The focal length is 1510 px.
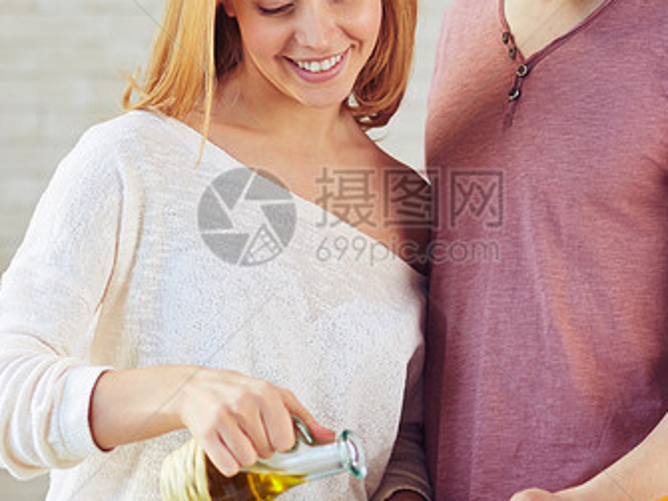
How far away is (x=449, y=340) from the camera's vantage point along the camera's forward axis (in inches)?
73.8

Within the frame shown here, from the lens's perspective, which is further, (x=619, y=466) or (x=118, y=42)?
(x=118, y=42)

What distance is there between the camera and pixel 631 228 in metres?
1.80

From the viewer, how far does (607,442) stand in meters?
1.80

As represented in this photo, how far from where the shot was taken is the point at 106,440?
62.5 inches

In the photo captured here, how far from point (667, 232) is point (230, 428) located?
65 centimetres

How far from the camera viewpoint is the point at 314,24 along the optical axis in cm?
172

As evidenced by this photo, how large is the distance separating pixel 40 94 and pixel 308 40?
2.42 m

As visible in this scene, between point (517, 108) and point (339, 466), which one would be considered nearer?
point (339, 466)

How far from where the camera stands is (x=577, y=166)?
1802mm

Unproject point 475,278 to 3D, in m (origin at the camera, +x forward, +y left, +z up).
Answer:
(1.86, -0.17, -0.03)

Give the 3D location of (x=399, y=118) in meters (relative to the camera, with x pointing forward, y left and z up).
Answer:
(4.17, -0.18, 0.36)

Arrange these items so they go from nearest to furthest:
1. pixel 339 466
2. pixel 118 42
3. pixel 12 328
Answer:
pixel 339 466 < pixel 12 328 < pixel 118 42

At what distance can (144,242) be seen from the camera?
5.76 feet

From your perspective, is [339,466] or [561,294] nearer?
[339,466]

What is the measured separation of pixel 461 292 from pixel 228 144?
1.11 ft

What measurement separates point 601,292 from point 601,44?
30 cm

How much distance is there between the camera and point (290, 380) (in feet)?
5.74

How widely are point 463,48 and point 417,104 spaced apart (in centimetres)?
215

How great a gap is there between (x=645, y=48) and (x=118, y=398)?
0.74 meters

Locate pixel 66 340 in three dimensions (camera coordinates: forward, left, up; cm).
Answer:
(169, 30, -10)

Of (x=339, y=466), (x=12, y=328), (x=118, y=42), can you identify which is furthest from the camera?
(x=118, y=42)

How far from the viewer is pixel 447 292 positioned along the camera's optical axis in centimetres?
189
